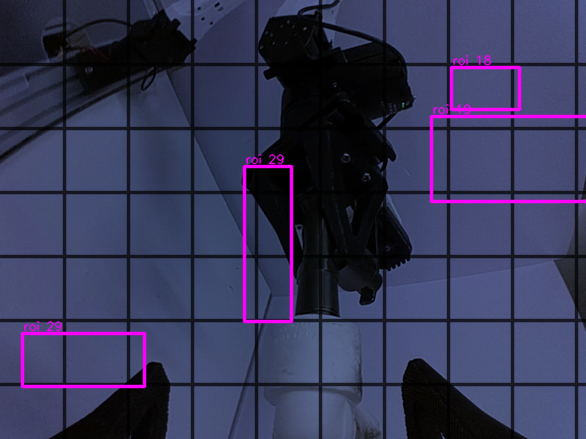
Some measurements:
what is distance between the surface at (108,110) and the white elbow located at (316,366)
About 52.7 cm.
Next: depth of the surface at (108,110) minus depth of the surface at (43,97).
It's 13.1 cm farther away.
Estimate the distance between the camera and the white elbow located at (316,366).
9.8 cm, roughly.
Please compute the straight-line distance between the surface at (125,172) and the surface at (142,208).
Just about 7.0 cm.
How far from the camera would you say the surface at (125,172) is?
It's about 48.6 cm away.
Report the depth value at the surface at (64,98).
Close to 36.0 cm.
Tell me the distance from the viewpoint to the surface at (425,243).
About 78.8 cm.
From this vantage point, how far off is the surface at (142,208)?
About 51.6 cm.
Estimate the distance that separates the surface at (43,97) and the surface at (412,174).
That's roughly 72.2 cm.
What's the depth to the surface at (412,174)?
I'd say 68.0 cm.
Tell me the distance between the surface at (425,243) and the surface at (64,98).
They're about 85.2 cm apart.
